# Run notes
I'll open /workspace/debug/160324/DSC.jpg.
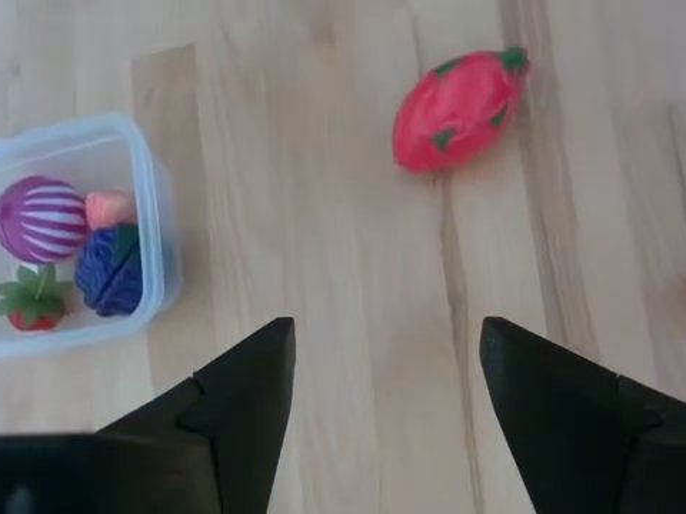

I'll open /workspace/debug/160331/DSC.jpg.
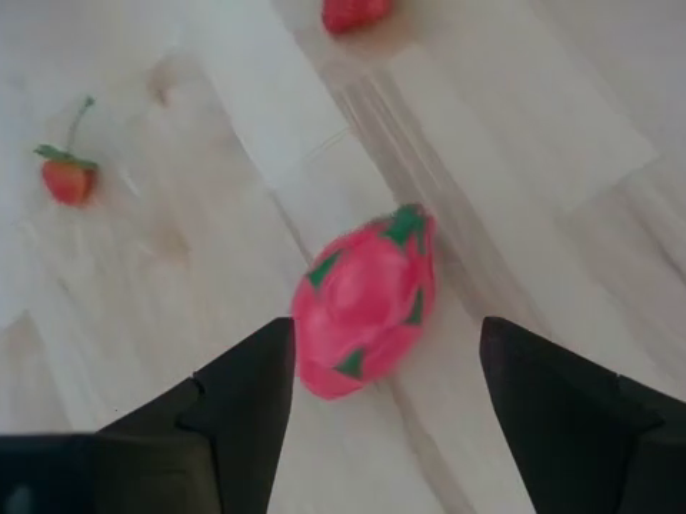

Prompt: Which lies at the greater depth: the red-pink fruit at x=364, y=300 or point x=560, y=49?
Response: point x=560, y=49

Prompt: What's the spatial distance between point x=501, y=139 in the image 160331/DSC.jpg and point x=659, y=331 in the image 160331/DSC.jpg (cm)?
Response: 9.5 centimetres

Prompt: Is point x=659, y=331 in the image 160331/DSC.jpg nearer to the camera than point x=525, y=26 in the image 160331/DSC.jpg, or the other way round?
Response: point x=659, y=331 in the image 160331/DSC.jpg

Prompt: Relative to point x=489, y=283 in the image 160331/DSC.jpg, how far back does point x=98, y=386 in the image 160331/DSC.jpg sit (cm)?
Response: 3.8 centimetres

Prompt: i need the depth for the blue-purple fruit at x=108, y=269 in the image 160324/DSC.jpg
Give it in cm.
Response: 24.8 centimetres

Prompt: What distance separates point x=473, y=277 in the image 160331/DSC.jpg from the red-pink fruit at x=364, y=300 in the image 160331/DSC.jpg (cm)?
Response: 5.9 centimetres

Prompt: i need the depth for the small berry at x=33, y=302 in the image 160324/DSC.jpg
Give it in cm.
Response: 28.3 centimetres

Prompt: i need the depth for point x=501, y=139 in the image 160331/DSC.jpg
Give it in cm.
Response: 19.3 centimetres

